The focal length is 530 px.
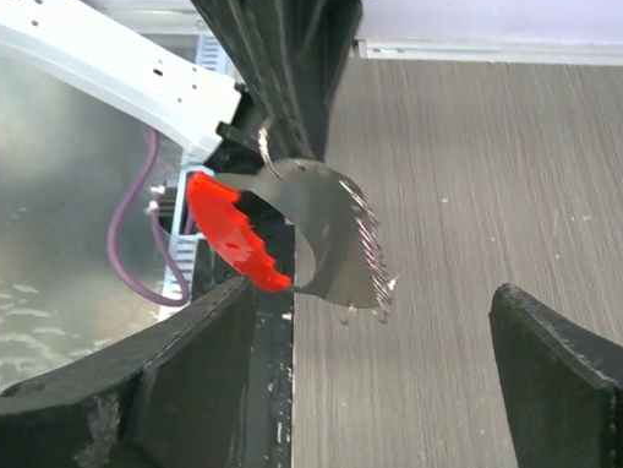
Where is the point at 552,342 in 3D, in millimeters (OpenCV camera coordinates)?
(44, 20, 92)

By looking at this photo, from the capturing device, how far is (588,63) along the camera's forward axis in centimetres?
68.3

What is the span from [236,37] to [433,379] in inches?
15.61

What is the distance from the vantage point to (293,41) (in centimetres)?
19.5

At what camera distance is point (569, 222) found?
57.0 cm

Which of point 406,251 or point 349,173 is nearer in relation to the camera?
point 406,251

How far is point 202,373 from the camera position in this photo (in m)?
0.110

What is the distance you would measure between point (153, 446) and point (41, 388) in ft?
0.063

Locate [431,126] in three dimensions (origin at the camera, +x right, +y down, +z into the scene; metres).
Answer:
(0.148, -0.131, 0.635)

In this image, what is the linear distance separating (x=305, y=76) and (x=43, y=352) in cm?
43.2

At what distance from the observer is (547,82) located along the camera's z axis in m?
0.667

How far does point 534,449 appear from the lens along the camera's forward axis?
10.3 centimetres

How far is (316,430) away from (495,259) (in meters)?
0.254

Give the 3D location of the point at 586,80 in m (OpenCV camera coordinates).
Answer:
(0.371, -0.208, 0.668)

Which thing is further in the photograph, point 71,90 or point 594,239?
point 71,90

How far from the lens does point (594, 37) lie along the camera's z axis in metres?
0.745

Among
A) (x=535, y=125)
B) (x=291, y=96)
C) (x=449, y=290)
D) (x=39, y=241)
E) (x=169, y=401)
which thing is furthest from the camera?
(x=535, y=125)

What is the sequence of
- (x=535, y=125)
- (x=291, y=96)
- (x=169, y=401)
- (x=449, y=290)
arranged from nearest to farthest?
(x=169, y=401)
(x=291, y=96)
(x=449, y=290)
(x=535, y=125)

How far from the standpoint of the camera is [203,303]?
5.01 inches

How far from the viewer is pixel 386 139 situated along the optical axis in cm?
62.8

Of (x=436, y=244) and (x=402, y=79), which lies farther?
(x=402, y=79)

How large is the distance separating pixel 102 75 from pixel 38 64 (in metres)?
0.048

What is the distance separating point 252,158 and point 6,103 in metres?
0.372
